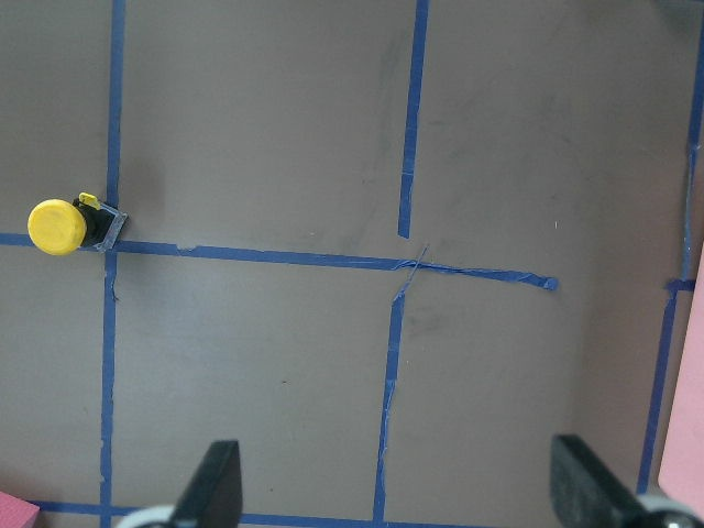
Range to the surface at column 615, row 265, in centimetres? 43.2 cm
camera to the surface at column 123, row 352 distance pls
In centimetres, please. 43.4 cm
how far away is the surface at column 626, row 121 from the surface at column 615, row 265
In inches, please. 4.7 in
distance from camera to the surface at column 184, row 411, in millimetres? 441 mm
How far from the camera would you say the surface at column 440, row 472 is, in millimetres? 451 mm
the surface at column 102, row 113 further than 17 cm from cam yes
